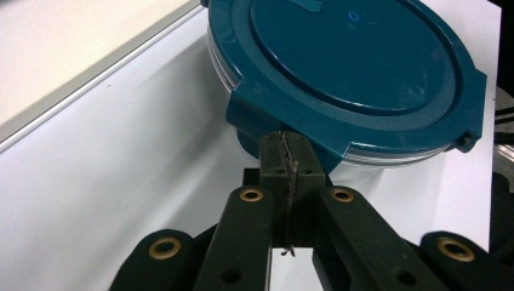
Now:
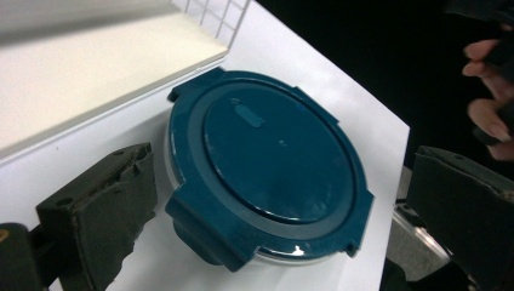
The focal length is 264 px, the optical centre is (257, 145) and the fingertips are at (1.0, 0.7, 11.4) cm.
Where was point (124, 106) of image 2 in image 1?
[163, 34]
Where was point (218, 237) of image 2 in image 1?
[298, 134]
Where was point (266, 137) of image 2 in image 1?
[329, 21]
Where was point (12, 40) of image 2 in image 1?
out of view
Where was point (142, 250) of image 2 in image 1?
[198, 170]
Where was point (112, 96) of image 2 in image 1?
[150, 21]
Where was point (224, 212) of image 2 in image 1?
[298, 107]
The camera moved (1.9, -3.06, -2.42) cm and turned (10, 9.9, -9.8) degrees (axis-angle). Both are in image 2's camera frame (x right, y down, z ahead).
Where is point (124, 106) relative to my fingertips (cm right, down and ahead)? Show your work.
Same point in image 1: (163, 34)
Lens distortion: small
With the camera's turn undone = (163, 34) rotated by (-10, -9.9, 9.8) degrees = (133, 61)
Shift in y = 61 − 106 = -45 px
Pixels from centre = 61 − 145 = -84 px
Depth = (focal length × move down − pixels from centre × move ahead) / shift = (264 × (-3.06) − (-84) × (-2.42)) / (-45) = (-807.84 − 203.28) / (-45) = -1011.12 / (-45) = 22.5 cm
Right of the camera = (x − centre x) × depth / focal length = (124 − 257) × 22.5 / 264 = -11.3 cm
Down from the camera = (y − centre y) × depth / focal length = (106 − 145) × 22.5 / 264 = -3.3 cm
Offset = (right, down, depth) − fingertips = (-11.3, -3.3, 22.5) − (1.0, 0.7, 11.4) = (-12.3, -4.0, 11.1) cm
Would the fingertips close on that exact spot? no
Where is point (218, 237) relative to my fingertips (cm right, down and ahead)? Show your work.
Same point in image 1: (298, 134)
Lens distortion: small
With the camera's turn undone = (298, 134) rotated by (-10, -9.9, 9.8) degrees = (250, 183)
Shift in y = 183 − 237 = -54 px
Pixels from centre = 183 − 145 = 38 px
Depth = (focal length × move down − pixels from centre × move ahead) / shift = (264 × (-3.06) − 38 × (-2.42)) / (-54) = (-807.84 − (-91.96)) / (-54) = -715.88 / (-54) = 13.3 cm
Right of the camera = (x − centre x) × depth / focal length = (218 − 257) × 13.3 / 264 = -2.0 cm
Down from the camera = (y − centre y) × depth / focal length = (237 − 145) × 13.3 / 264 = 4.6 cm
Offset = (right, down, depth) − fingertips = (-2.0, 4.6, 13.3) − (1.0, 0.7, 11.4) = (-3.0, 3.9, 1.9) cm
Would the fingertips close on that exact spot? no
